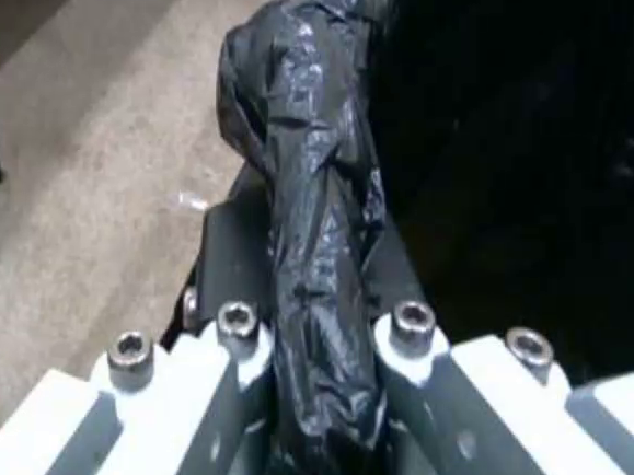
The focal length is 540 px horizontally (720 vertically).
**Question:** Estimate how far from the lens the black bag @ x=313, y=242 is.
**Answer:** 0.091m

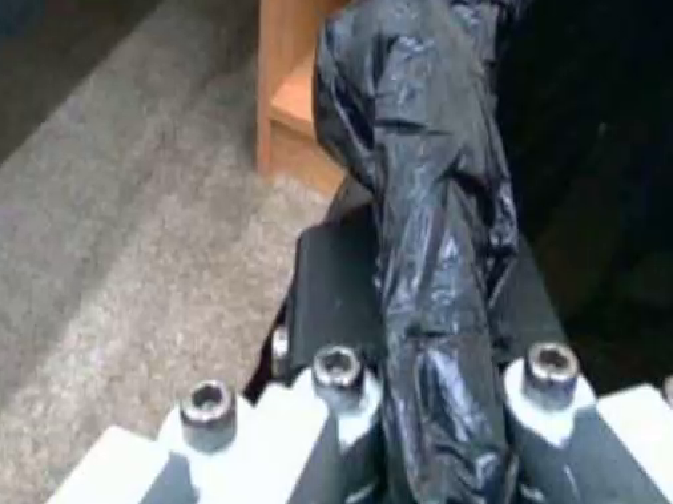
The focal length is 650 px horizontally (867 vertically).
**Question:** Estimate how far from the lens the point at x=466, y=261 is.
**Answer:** 0.091m

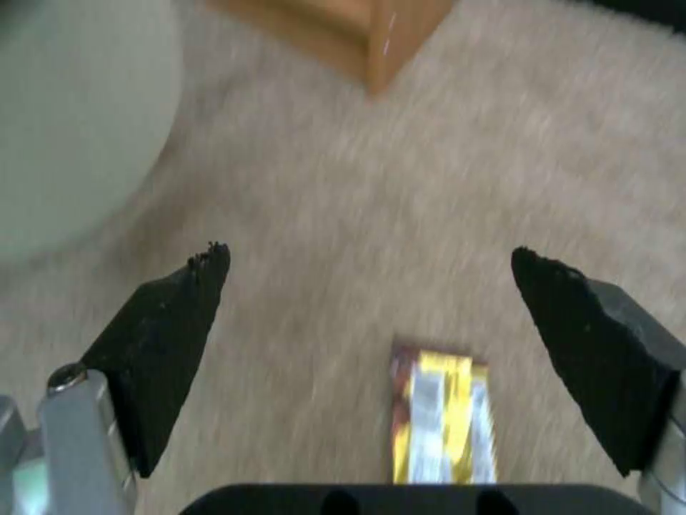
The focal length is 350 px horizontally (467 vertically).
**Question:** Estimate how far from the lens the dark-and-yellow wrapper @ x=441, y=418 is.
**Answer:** 0.253m

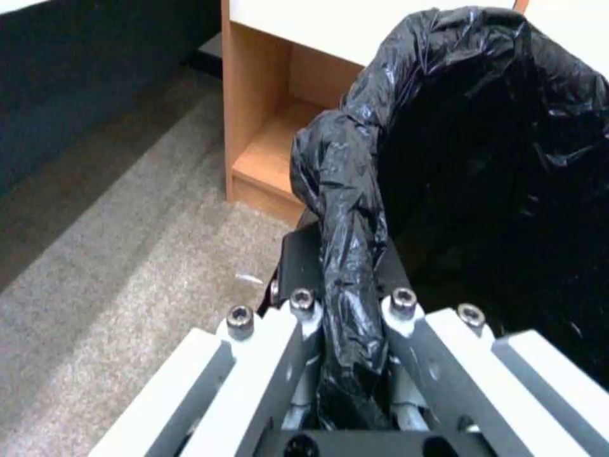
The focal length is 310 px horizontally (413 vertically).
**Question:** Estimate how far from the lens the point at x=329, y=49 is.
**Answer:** 0.436m

